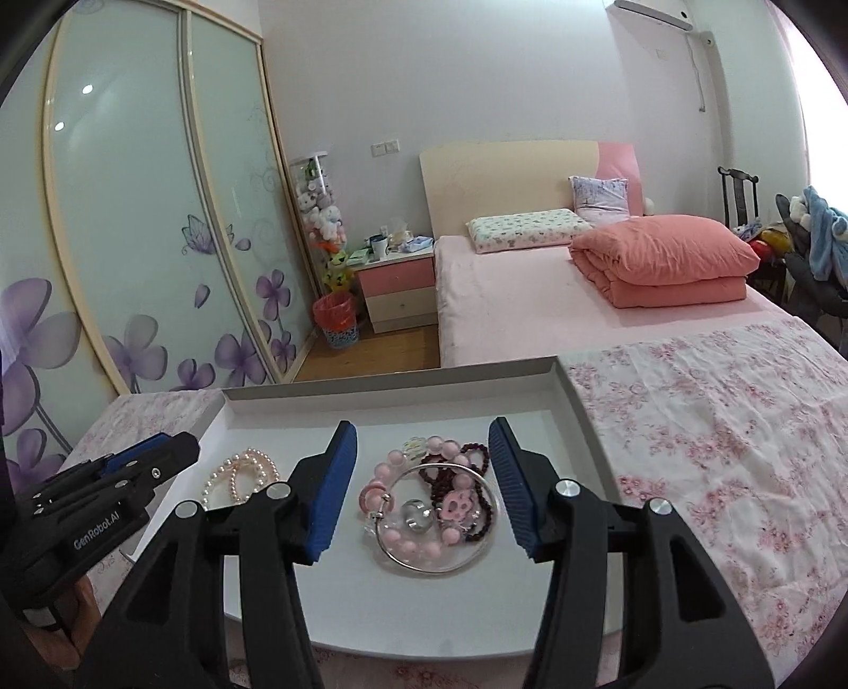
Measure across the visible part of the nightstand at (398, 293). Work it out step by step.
Actual size: about 45.6 cm
Endpoints: (391, 253), (405, 327)
Size in pixels = sqrt((405 - 391)^2 + (327 - 253)^2) = 75 px
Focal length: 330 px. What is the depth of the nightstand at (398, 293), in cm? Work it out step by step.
Distance from the camera = focal length * actual size / size in pixels = 330 * 45.6 / 75 = 200.6 cm
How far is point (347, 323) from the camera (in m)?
1.877
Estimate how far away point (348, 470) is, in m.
0.104
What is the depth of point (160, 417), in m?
0.326
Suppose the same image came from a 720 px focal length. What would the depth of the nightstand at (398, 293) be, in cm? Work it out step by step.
Distance from the camera = focal length * actual size / size in pixels = 720 * 45.6 / 75 = 437.8 cm
